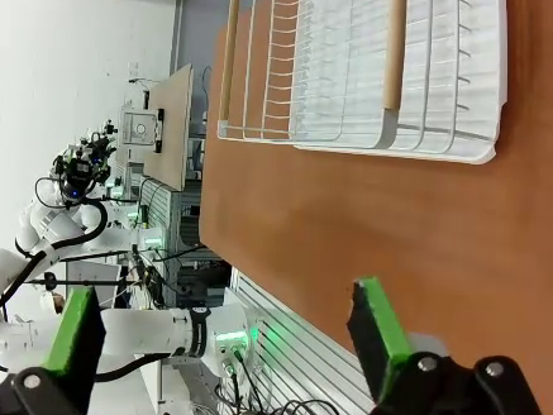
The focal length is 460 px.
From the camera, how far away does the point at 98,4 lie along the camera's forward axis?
5061 mm

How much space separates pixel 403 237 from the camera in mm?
535

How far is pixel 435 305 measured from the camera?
0.48 m

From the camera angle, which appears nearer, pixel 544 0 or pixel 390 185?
pixel 544 0

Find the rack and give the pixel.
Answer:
[385, 33]

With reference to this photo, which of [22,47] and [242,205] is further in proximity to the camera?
[22,47]

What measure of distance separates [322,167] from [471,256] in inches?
12.35

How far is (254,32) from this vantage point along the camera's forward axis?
0.96 metres

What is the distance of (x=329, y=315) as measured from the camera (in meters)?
0.67

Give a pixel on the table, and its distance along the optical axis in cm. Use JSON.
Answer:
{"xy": [435, 234], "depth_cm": 48.7}

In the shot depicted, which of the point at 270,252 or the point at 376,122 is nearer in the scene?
the point at 376,122

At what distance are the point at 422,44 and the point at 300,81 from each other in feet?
0.97

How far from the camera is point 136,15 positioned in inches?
209.88

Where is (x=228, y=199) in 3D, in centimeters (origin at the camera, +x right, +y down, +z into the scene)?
(-11.2, -1.9, 106.6)

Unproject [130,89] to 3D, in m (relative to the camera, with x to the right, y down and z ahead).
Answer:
(-1.846, -1.505, 5.484)

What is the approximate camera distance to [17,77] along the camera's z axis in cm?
474.3

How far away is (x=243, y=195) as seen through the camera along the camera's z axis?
3.222 feet

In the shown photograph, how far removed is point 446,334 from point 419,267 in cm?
8.5

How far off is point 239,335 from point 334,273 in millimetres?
527
